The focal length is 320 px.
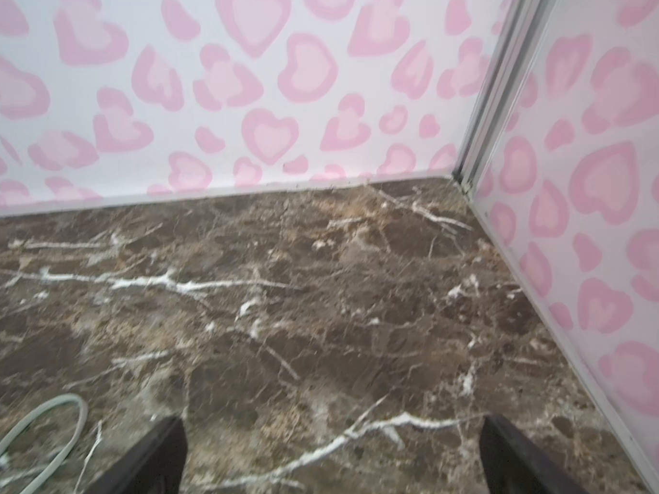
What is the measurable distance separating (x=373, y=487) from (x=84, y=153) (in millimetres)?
466

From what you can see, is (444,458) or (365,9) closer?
(444,458)

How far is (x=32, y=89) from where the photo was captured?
350mm

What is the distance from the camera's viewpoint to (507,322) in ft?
1.06

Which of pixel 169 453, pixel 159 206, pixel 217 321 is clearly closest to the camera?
pixel 169 453

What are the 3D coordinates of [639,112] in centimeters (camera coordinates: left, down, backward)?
(-27.2, -11.1, -28.2)

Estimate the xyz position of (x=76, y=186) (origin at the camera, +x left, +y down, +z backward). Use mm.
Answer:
(337, -75, -433)

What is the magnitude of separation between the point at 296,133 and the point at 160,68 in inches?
6.55

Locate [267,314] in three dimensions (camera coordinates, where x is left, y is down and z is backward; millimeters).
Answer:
(61, 63, -323)

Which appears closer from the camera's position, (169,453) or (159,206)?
(169,453)

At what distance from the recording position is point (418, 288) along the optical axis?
1.136ft

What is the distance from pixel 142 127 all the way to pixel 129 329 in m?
0.23

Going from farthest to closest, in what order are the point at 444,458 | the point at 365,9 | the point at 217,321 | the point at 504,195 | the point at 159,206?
the point at 504,195, the point at 159,206, the point at 365,9, the point at 217,321, the point at 444,458

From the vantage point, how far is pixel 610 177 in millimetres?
312

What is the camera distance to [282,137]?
43.4 centimetres

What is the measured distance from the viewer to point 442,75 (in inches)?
16.18

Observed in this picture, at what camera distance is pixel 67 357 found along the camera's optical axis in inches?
11.43

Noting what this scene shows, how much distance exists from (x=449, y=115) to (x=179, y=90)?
0.35m

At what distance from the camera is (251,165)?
0.45 metres

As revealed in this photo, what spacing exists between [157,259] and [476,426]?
35.2cm

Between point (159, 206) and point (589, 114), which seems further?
point (159, 206)

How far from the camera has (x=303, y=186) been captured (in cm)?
44.8

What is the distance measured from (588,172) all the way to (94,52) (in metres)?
0.52
